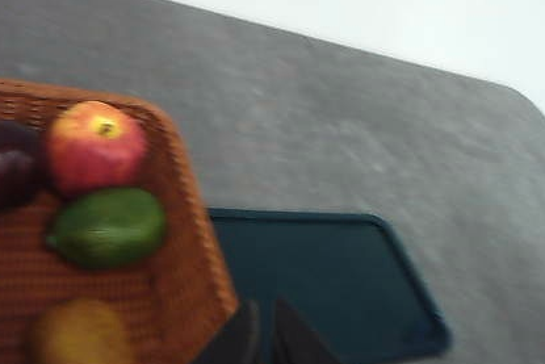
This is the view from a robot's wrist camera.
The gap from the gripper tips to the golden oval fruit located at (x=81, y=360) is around 23.9 cm.
